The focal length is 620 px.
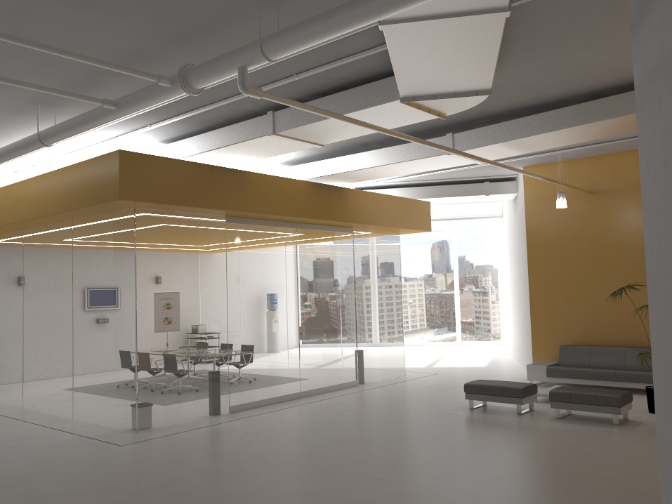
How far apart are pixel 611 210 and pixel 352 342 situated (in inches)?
227

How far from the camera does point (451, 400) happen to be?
10.9 meters

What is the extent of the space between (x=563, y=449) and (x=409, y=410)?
10.0ft

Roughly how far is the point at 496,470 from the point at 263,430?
11.7 ft

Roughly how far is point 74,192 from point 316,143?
368 cm

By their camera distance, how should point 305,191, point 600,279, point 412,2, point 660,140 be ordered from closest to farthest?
point 412,2
point 660,140
point 305,191
point 600,279

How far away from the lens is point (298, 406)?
10.7 metres

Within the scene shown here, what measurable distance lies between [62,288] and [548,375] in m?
8.91

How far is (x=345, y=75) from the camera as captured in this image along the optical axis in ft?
24.2

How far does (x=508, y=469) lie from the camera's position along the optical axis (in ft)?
21.8

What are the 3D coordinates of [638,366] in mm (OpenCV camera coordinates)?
(5490, 2083, 11335)

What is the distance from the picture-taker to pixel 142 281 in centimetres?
919

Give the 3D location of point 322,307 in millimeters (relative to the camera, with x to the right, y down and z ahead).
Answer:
(-262, 1080, 12207)

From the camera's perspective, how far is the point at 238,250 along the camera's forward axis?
10651 millimetres

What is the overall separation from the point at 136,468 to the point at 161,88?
14.0 feet

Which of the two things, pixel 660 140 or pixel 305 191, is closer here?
pixel 660 140

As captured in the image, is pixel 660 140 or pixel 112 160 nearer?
pixel 660 140

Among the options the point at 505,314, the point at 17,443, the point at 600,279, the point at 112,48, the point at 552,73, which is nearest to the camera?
the point at 112,48

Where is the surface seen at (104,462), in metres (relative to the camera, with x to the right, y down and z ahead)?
(-2.76, 2.52, 7.41)

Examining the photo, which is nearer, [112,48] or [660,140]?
[660,140]

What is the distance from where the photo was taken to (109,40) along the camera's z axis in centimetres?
614

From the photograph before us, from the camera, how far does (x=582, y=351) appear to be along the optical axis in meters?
12.1

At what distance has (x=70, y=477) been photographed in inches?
269
